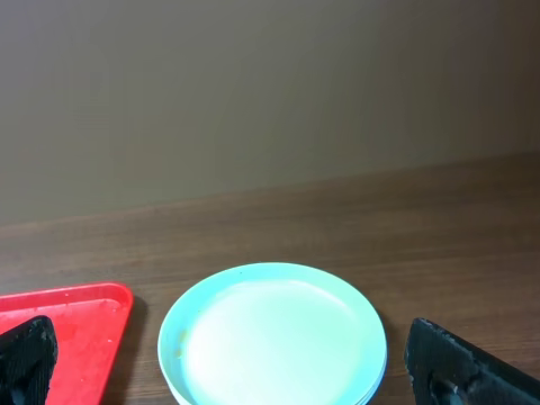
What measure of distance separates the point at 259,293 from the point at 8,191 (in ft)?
1.661

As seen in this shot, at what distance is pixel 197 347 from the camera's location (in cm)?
31.8

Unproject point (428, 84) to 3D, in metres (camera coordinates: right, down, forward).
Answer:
(0.242, -0.182, 0.590)

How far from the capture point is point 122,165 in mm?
592

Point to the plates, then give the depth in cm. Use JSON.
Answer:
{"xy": [279, 309], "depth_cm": 35.3}

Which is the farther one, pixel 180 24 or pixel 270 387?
pixel 180 24

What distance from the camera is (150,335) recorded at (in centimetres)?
34.7

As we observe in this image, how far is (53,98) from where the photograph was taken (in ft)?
1.746

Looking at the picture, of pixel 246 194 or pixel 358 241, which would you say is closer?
pixel 358 241

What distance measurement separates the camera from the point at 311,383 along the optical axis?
0.926 feet

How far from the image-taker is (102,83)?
0.532m

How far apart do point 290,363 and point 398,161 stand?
1.456 ft

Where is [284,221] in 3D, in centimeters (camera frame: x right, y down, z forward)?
(1.9, 2.6, 52.7)

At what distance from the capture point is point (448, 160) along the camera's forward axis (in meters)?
0.650

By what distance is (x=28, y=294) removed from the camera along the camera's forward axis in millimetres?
397

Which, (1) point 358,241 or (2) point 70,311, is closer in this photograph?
(2) point 70,311

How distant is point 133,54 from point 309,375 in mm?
483

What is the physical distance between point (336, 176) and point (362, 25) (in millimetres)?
234
